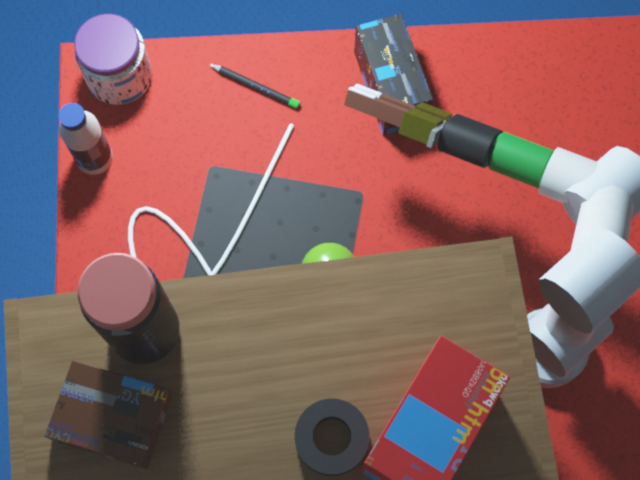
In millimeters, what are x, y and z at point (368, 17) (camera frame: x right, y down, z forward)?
(110, -504, 2426)

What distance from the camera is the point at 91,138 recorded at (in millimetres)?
1278

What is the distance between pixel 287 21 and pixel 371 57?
112.8 cm

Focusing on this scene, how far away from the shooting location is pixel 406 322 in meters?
0.933

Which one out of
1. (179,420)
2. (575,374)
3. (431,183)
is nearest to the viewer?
(179,420)

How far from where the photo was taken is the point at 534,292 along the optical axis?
132.2 cm

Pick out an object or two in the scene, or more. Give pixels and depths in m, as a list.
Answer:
- jar [112,59]: 1.310 m

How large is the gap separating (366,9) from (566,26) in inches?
41.47

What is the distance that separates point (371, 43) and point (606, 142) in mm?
330

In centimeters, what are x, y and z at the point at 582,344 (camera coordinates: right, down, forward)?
(28.3, 11.3, 115.6)

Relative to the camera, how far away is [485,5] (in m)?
2.435

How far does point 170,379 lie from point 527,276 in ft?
1.861

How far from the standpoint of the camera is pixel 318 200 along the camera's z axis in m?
1.356

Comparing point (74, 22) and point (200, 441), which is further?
point (74, 22)

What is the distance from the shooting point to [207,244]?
1.339m

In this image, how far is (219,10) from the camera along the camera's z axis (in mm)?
2431

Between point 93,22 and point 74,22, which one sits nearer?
point 93,22

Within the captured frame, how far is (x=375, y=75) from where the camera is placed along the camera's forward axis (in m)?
1.328
